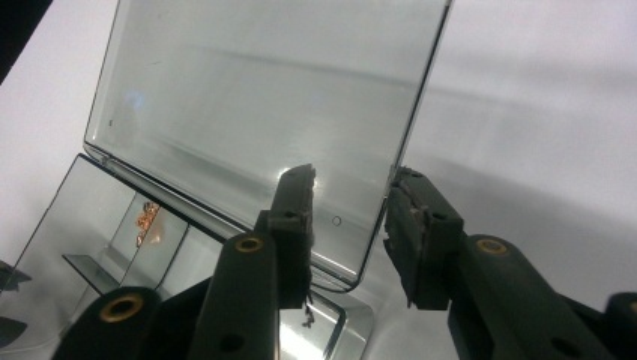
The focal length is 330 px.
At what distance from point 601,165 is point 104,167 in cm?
22.4

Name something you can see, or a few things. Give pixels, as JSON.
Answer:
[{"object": "open lid", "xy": [263, 113]}]

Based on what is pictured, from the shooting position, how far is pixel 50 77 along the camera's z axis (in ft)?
1.124

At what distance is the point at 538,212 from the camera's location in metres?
0.124

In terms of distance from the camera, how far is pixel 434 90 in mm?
156

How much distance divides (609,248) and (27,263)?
27.4 centimetres

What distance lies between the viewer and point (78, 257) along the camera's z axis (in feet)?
0.664

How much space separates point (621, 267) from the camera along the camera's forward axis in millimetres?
109

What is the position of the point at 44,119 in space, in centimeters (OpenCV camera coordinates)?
(-27.0, -6.0, 32.0)

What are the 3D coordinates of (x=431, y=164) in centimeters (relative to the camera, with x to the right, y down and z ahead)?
(5.1, -0.7, 14.6)

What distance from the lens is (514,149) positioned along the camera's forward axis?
0.134 m

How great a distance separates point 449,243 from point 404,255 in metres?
0.012

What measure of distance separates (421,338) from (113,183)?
22.9 centimetres

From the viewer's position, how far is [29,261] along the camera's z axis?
0.183 meters

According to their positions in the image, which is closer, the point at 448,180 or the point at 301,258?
the point at 301,258

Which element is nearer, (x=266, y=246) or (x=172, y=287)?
(x=266, y=246)

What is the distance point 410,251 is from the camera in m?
0.077
